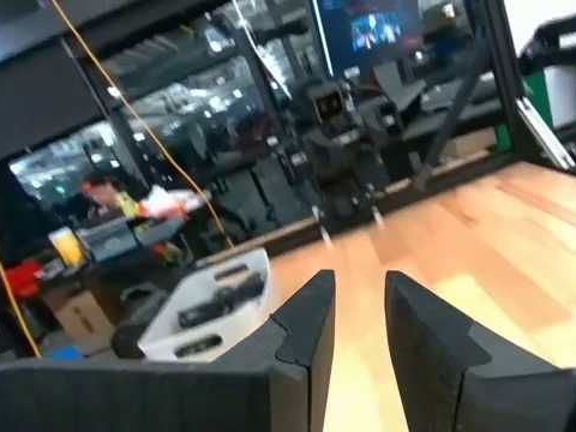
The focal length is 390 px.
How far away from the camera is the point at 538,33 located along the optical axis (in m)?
0.743

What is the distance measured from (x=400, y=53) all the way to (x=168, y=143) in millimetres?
2127

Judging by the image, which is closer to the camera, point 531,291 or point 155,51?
point 531,291

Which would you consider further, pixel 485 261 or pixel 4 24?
pixel 4 24

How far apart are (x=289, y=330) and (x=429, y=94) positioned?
1.308 metres

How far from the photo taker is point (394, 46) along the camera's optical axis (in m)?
1.142

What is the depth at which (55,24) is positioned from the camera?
2.081 m

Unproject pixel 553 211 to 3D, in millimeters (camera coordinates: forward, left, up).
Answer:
(508, -372, 6)

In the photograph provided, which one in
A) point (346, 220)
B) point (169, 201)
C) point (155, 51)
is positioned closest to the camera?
point (346, 220)

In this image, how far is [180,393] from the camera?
3.6 centimetres

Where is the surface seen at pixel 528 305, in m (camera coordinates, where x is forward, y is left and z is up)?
(0.371, -0.245, -0.091)

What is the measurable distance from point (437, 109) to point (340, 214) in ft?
1.878

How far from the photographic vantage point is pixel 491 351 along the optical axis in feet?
0.194

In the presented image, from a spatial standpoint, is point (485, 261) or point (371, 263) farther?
point (371, 263)

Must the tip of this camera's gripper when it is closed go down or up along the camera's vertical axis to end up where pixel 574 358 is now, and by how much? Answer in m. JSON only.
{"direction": "down", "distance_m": 0.096}

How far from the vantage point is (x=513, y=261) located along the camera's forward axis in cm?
45.2

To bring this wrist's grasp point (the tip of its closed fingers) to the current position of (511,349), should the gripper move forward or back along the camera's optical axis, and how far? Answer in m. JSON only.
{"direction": "back", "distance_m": 0.048}

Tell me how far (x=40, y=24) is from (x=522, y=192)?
93.79 inches

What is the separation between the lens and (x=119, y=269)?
181.8 cm

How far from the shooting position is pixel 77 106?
2.315m

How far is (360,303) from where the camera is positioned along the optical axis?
1.679ft

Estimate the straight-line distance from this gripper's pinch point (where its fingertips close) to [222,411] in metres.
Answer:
0.076

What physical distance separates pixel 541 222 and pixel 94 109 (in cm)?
241.5

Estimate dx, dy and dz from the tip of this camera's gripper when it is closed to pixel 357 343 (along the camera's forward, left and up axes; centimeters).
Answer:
(32.6, -5.8, -12.5)

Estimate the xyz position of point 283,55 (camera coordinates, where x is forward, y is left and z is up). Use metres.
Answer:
(2.639, 0.023, 1.081)

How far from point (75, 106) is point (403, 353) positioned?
2626 millimetres

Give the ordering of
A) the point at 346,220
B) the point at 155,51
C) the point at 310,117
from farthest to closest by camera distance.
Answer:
the point at 155,51, the point at 346,220, the point at 310,117
